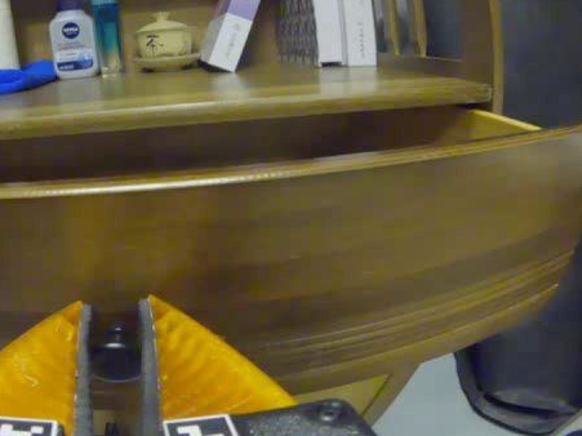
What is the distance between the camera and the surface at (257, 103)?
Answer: Approximately 24.4 centimeters.
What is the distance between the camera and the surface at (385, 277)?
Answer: Approximately 18.3 centimeters.
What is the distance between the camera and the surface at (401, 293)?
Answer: Approximately 19.3 centimeters.
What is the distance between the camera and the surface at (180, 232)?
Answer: Approximately 13.8 centimeters.
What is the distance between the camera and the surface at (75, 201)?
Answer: Approximately 12.0 centimeters.
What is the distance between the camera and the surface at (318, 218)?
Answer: Approximately 15.4 centimeters.
